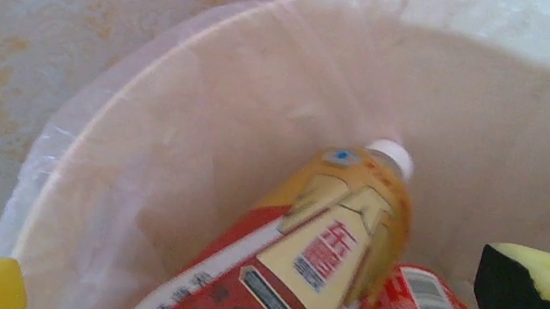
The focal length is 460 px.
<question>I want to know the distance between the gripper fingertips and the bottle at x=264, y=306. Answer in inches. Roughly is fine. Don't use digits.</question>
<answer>three inches</answer>
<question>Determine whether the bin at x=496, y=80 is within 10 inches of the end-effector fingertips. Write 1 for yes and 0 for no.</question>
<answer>1</answer>
